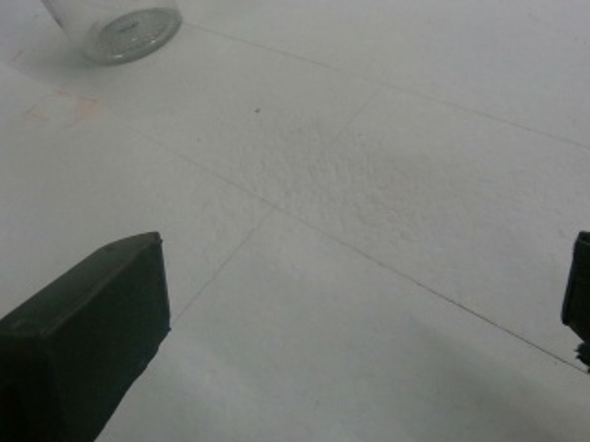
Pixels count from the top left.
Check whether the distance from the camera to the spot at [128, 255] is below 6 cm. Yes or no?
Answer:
No
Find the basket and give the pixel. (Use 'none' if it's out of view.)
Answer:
none
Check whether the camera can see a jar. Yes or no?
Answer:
Yes
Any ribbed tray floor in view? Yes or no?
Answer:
No
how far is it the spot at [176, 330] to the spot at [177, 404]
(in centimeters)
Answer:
3 cm
